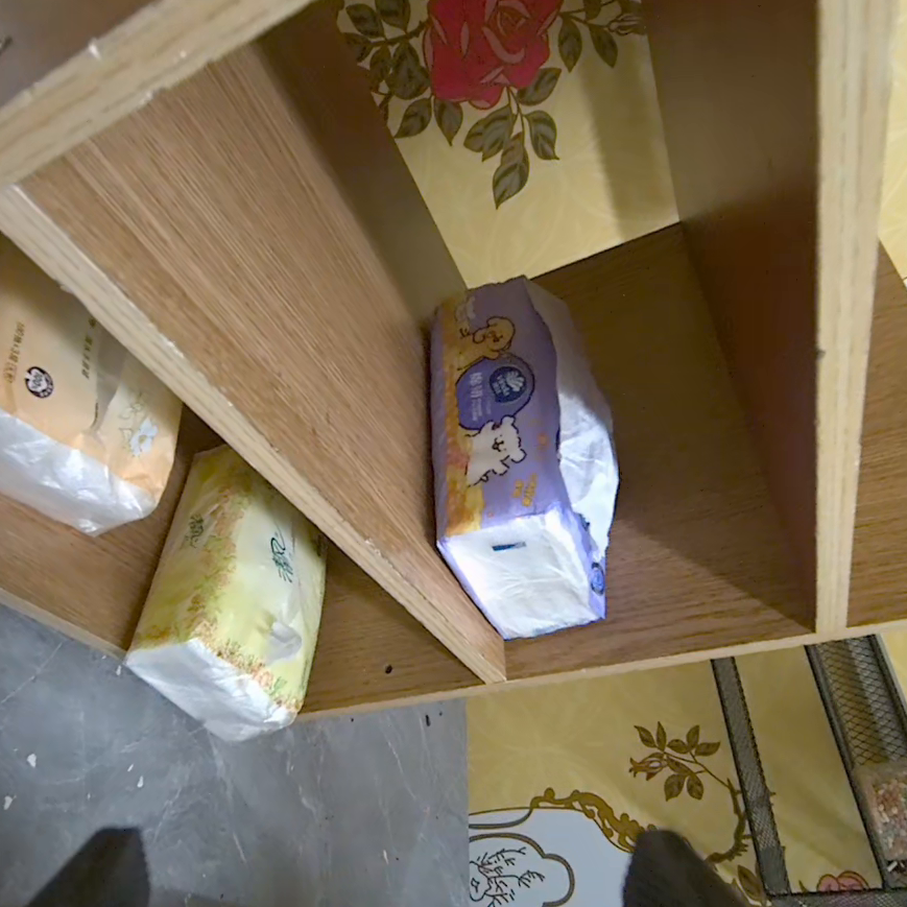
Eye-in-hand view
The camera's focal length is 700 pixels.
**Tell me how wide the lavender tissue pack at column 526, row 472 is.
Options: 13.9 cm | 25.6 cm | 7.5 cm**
7.5 cm

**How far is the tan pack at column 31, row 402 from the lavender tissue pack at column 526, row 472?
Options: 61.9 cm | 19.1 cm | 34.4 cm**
19.1 cm

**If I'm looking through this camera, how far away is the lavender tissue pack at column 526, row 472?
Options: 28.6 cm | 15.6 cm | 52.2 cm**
28.6 cm

